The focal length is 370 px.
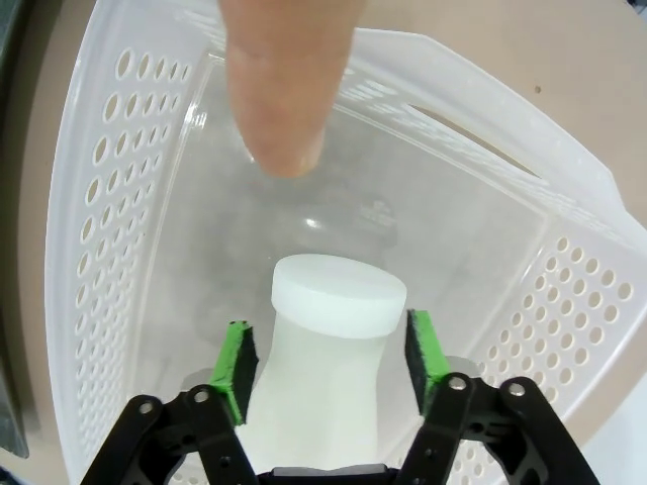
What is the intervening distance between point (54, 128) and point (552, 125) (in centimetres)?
19.4

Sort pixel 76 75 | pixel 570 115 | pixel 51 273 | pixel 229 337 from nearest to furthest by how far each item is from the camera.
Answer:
pixel 76 75 → pixel 51 273 → pixel 229 337 → pixel 570 115

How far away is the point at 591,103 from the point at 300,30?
17.5cm

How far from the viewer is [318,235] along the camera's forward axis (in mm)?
165

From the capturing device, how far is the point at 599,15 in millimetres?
127

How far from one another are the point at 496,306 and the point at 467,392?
11.8cm

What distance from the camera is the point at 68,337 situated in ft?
0.325

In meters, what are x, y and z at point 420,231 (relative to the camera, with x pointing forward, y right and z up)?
(0.169, 0.045, 0.009)

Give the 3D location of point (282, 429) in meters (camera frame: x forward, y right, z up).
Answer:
(0.138, -0.017, -0.073)

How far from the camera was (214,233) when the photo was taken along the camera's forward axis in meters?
0.159

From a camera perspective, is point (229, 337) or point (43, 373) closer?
point (229, 337)

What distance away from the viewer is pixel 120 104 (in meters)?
0.084

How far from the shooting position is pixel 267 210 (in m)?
0.157

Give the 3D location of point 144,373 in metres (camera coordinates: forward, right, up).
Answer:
(0.191, -0.107, -0.072)

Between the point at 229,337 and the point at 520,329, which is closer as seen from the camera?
the point at 229,337

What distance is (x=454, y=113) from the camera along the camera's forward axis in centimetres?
8.3

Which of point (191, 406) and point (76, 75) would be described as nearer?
point (76, 75)

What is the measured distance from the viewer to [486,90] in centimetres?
7.5

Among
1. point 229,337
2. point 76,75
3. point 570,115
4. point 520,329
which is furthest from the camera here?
point 520,329

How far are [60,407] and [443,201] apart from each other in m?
0.186

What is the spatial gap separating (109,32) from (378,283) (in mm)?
120

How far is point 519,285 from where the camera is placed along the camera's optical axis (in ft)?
0.616

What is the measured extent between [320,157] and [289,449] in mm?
123
